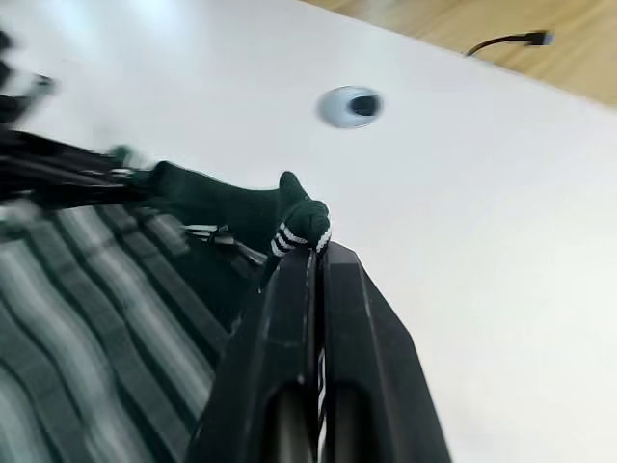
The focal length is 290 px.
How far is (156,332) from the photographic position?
182 millimetres

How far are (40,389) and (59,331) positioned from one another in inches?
1.34

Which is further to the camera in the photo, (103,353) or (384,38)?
(384,38)

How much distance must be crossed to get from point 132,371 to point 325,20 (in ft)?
1.469

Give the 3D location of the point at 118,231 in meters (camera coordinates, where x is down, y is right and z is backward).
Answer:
(-0.011, -0.144, -0.219)

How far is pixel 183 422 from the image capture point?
0.499 ft

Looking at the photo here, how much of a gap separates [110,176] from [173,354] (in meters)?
0.130

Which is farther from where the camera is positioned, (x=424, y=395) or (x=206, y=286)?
(x=206, y=286)

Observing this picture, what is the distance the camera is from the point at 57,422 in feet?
0.515

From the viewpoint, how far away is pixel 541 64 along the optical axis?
11.91 inches

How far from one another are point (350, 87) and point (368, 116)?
0.168ft

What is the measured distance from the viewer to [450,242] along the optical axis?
0.633 ft

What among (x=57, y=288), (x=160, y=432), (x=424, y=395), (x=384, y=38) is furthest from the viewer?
(x=384, y=38)

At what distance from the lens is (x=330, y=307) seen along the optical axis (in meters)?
0.064

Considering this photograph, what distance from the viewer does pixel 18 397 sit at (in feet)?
0.534

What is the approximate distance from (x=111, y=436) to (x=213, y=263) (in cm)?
10.6

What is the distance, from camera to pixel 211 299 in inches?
7.41

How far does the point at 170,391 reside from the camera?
162 mm

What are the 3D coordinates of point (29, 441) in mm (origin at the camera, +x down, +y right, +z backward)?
(105, -151, -151)

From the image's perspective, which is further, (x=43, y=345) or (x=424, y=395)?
(x=43, y=345)

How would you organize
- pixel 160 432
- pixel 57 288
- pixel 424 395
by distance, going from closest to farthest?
pixel 424 395, pixel 160 432, pixel 57 288

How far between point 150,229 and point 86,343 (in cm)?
8.4

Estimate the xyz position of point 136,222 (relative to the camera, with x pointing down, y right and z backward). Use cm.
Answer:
(-1.7, -13.2, -22.1)
